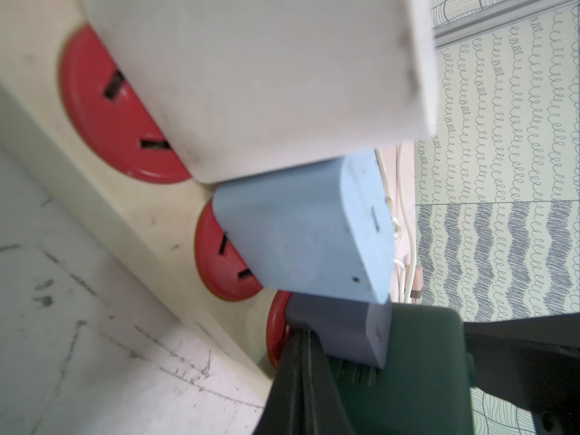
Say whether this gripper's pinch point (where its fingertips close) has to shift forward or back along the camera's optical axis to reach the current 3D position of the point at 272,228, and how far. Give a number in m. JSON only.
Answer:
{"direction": "back", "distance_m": 0.027}

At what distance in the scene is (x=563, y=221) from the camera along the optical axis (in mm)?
429

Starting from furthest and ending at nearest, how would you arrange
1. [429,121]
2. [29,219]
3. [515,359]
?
[515,359]
[29,219]
[429,121]

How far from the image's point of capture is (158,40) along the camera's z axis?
0.174 feet

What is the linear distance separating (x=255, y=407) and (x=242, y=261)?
0.316ft

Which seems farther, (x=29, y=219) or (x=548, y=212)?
(x=548, y=212)

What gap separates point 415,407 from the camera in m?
0.08

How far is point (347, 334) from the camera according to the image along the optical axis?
0.279ft

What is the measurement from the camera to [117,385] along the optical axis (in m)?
0.09

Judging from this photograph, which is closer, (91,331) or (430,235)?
(91,331)

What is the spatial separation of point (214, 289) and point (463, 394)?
8.6 cm

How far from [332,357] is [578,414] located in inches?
3.98

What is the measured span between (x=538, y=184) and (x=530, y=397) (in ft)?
1.68

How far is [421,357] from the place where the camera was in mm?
88

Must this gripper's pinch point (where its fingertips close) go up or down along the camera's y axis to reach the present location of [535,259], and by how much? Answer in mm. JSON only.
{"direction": "down", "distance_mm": 29}

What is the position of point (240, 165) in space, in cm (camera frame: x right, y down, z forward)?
(-1.3, -1.3, 6.6)

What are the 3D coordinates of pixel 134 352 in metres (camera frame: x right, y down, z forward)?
(-0.054, 0.044, 0.089)

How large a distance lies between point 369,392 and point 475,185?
0.57 meters

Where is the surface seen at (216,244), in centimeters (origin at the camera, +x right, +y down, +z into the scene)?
(-2.3, 0.8, 7.9)

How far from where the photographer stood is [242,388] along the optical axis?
0.13 metres

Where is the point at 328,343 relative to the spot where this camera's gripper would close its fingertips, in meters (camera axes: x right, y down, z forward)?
(0.010, -0.004, -0.003)

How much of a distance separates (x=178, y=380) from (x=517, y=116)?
657 millimetres

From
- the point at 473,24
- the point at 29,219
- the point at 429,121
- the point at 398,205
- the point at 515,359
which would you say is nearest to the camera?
the point at 429,121

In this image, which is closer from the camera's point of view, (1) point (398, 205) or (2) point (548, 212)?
(1) point (398, 205)

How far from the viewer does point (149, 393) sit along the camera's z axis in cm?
9.3

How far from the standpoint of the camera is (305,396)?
68 mm

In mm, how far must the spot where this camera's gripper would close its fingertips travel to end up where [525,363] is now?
102
